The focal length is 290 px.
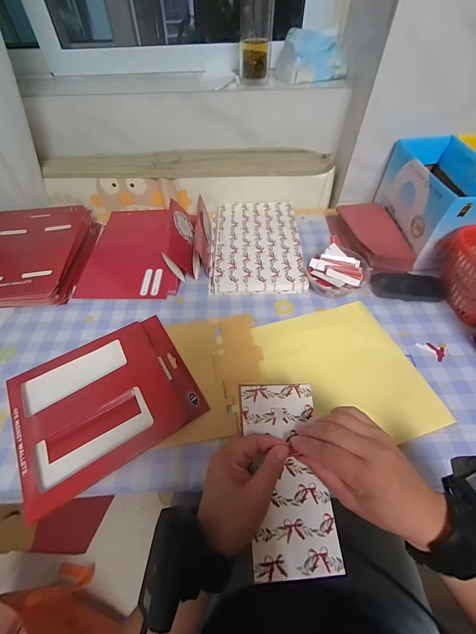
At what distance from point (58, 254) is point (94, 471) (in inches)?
15.85

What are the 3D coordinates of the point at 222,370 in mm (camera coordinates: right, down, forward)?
(-26, 80, 446)

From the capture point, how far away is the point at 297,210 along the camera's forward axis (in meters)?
0.702

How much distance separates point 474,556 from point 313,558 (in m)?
0.132

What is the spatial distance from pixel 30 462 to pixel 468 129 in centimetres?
95.5

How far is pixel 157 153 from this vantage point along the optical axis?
0.651m

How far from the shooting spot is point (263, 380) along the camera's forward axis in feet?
1.426

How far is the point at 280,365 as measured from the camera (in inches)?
17.72

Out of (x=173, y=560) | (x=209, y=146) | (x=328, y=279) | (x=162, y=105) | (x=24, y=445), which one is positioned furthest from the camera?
(x=209, y=146)

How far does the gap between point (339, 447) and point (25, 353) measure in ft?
1.585

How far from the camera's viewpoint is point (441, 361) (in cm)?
45.7

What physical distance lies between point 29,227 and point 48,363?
343 mm

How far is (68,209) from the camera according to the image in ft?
2.037

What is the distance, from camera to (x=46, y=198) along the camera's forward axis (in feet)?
2.107

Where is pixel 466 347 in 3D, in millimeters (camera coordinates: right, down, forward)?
(359, 45, 471)

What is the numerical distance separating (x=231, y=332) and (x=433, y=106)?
1.945ft

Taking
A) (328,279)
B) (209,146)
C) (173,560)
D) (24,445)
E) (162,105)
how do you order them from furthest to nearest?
1. (209,146)
2. (162,105)
3. (328,279)
4. (24,445)
5. (173,560)

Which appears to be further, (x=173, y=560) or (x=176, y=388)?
(x=176, y=388)

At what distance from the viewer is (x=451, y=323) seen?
50.0 centimetres

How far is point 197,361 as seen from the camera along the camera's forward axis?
1.481 ft

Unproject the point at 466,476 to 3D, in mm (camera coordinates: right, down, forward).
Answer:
(201, 139, 273)

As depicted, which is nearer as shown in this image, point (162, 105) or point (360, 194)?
point (162, 105)

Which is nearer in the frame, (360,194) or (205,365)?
(205,365)
